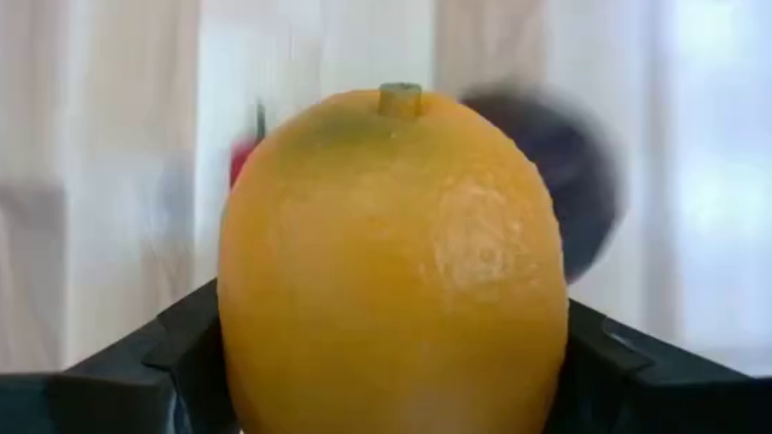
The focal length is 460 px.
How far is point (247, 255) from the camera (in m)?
0.061
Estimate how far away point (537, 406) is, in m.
0.066
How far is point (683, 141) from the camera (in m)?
0.186
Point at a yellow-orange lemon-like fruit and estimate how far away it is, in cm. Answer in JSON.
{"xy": [392, 271], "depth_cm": 5.4}
